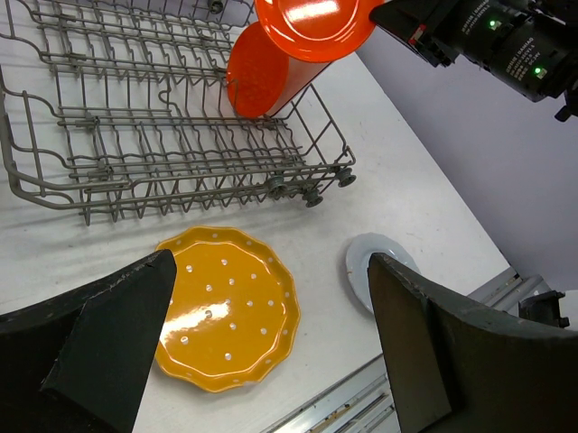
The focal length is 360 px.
Q1. Exercise: find the lateral displacement from the fingertips to the white plate seen at x=366, y=244.
A1. 13.8cm right

Q2. Checking alignment with the orange plate seen at x=231, y=320: does the arm go left or right?
A2. left

Q3. How deep is the white plate seen at x=366, y=244 relative to the fingertips, in the gripper's pointing direction?
A3. 24.8cm

Q4. how far forward must the claw go to be level with the orange plate seen at x=231, y=320
A4. 9.0cm

